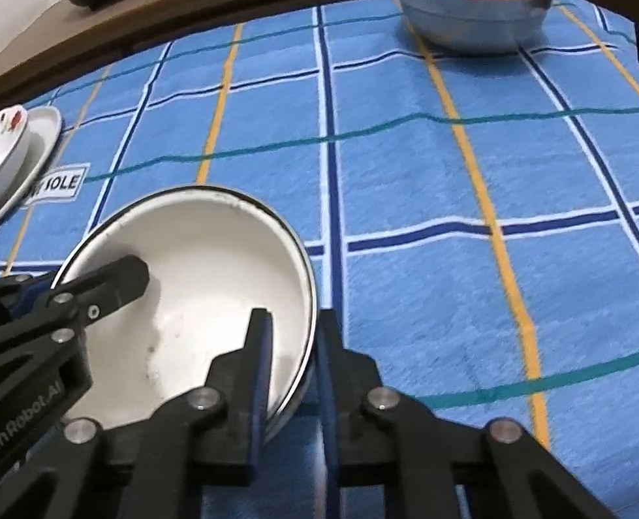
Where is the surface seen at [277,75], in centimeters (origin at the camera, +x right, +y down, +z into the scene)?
(-3.1, -14.0, 28.2)

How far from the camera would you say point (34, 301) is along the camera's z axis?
124mm

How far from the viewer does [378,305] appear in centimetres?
16.9

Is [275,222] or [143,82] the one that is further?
[143,82]

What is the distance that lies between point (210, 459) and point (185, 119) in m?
0.262

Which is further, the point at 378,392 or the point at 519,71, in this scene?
the point at 519,71

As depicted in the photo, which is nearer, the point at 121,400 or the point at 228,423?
the point at 228,423

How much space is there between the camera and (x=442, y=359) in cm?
14.9

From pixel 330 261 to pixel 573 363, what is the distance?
0.119m

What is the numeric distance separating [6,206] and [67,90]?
0.629 ft

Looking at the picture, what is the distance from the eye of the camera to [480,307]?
0.517 ft

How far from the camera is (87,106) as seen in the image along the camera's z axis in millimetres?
326

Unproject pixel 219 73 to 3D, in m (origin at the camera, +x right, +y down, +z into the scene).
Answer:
(-0.081, -0.152, 0.296)

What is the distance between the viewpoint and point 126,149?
0.269 m

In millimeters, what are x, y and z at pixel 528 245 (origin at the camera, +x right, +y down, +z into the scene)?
(98, -5, 169)

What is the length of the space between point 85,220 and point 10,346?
0.567 feet

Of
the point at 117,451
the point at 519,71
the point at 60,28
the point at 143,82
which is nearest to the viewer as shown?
the point at 117,451

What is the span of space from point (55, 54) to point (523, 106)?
0.525 metres

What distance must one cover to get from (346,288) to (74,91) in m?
0.391

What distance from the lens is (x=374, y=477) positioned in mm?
71

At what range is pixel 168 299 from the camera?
158 millimetres

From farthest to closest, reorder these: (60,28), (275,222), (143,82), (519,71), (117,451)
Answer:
(60,28)
(143,82)
(519,71)
(275,222)
(117,451)

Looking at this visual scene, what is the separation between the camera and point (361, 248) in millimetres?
187
